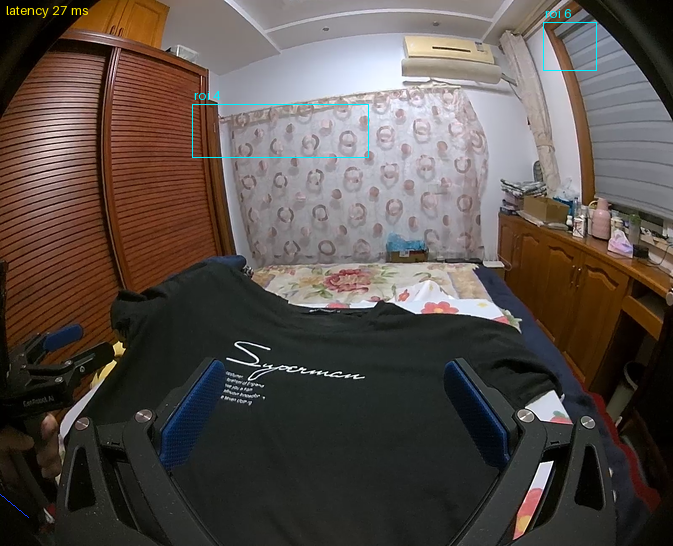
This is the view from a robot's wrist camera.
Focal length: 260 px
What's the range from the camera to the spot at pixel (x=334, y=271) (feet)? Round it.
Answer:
5 ft
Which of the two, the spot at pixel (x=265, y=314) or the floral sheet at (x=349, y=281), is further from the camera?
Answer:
the floral sheet at (x=349, y=281)
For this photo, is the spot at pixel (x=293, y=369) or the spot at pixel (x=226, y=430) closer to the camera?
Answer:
the spot at pixel (x=226, y=430)
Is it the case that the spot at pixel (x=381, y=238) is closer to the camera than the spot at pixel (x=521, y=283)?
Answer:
nope
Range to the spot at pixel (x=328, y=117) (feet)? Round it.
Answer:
6 ft
